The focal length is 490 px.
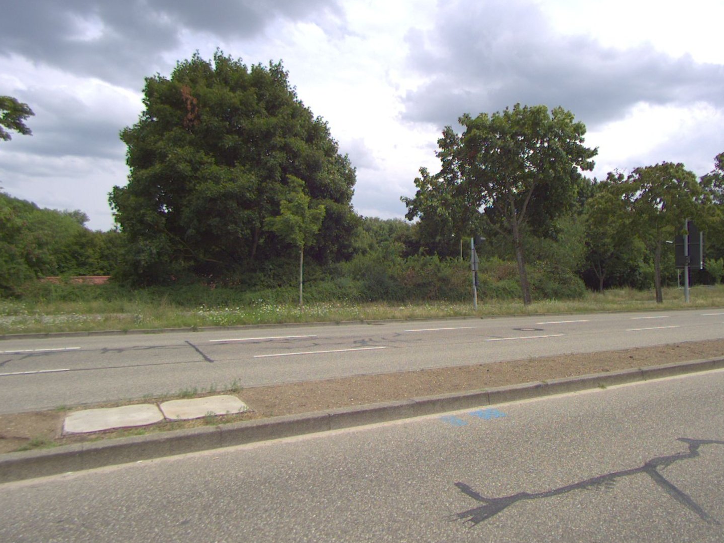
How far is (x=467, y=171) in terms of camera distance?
27.1 meters

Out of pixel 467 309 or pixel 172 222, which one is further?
pixel 172 222

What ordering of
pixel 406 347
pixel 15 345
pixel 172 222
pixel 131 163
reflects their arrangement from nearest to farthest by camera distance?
pixel 406 347 → pixel 15 345 → pixel 131 163 → pixel 172 222

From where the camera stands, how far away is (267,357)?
344 inches

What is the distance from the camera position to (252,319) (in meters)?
17.0

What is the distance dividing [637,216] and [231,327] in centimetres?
2656

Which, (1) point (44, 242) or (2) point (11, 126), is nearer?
(2) point (11, 126)

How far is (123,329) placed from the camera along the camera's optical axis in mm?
15077

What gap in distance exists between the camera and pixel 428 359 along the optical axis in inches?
325

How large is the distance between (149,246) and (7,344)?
36.1 ft

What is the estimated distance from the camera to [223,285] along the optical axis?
2418cm

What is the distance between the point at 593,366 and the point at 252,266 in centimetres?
2219

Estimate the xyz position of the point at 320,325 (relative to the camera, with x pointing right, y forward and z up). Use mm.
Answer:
(-1344, 15974, -1685)

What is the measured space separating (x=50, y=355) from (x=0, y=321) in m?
7.22

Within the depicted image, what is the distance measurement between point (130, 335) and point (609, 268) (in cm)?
6625

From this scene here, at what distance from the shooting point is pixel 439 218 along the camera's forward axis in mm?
23952

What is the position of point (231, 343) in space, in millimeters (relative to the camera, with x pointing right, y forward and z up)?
(-2905, 11081, -1540)

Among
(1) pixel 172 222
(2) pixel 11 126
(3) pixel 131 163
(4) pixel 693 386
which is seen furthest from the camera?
(1) pixel 172 222

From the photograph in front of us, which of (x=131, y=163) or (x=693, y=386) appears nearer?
(x=693, y=386)

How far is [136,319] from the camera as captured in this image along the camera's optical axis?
16.1 m

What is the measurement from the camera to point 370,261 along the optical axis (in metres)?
29.3

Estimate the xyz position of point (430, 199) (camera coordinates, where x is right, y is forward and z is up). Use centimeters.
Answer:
(330, 2384, 334)

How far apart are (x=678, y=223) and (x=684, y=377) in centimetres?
3147
